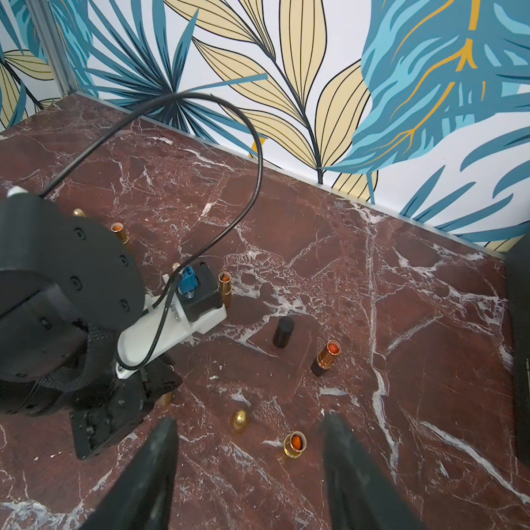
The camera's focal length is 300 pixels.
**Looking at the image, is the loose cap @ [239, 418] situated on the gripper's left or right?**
Left

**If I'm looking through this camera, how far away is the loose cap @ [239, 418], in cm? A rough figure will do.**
Roughly 31cm

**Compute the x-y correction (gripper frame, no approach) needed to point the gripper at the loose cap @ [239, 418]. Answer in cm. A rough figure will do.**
1cm left and 18cm down

